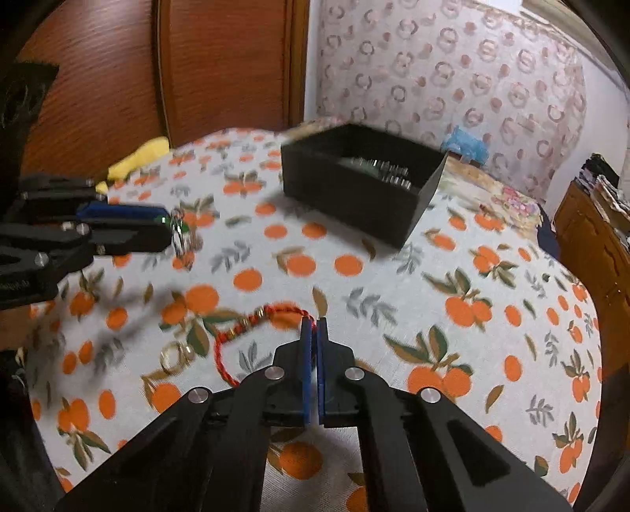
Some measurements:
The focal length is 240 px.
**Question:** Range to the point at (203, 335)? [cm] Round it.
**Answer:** Approx. 14 cm.

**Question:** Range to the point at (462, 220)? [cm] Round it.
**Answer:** Approx. 23 cm.

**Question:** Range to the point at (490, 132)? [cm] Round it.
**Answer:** Approx. 129 cm.

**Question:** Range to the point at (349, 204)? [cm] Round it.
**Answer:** Approx. 19 cm.

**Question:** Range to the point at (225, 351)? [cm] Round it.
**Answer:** Approx. 13 cm.

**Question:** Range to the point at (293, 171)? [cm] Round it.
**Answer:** Approx. 21 cm.

